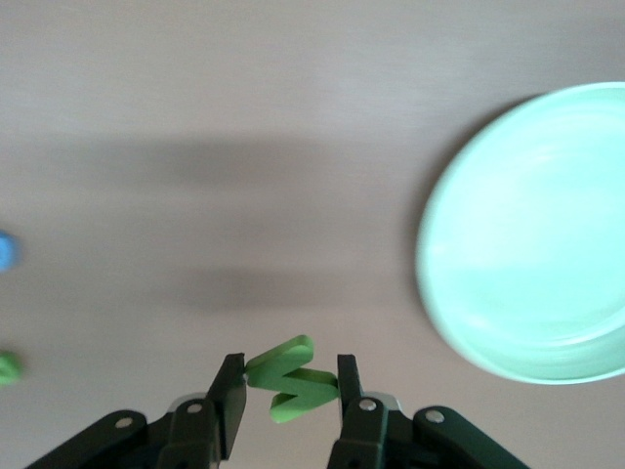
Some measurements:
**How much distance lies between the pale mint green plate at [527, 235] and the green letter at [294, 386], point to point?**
19.6 cm

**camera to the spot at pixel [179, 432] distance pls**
10.3 cm

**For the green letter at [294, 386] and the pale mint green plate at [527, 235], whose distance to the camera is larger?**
the pale mint green plate

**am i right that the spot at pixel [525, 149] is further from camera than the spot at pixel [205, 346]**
no

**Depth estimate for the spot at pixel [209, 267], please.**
27.3 cm

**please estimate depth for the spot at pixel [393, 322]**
28.1 cm

